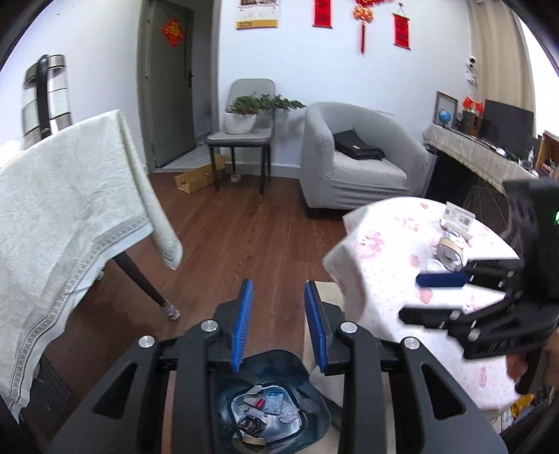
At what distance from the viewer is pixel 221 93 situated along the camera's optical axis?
1441mm

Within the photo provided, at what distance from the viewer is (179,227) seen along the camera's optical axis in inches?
46.43

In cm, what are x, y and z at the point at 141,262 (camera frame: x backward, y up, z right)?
(-92.6, -17.8, -70.5)

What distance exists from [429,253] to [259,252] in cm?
83.1

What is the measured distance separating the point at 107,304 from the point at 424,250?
1132 millimetres

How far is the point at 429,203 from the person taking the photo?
0.434m

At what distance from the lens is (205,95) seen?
2318mm

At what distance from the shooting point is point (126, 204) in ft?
1.178

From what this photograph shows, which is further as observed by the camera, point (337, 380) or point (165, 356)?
point (337, 380)

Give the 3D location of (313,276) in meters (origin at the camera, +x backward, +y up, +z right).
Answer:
(-0.924, -0.218, 0.152)

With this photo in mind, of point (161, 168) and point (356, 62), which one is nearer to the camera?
point (356, 62)

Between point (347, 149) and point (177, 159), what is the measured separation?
75.87 inches

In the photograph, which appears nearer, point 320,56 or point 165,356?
point 165,356

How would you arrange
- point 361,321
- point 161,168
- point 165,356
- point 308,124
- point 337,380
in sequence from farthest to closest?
point 161,168 → point 308,124 → point 337,380 → point 361,321 → point 165,356

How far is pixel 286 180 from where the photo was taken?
1.739m

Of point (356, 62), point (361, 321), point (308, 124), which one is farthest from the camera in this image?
point (356, 62)

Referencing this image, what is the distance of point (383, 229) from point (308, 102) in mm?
1447

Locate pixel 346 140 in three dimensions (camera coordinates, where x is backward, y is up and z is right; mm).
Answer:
(-1282, 565, 436)

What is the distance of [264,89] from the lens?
1.332 m

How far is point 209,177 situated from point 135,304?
1152 mm

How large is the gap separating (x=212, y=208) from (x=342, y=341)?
1373mm

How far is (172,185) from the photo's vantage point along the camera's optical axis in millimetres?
1652

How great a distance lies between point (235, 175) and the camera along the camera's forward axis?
1716 millimetres
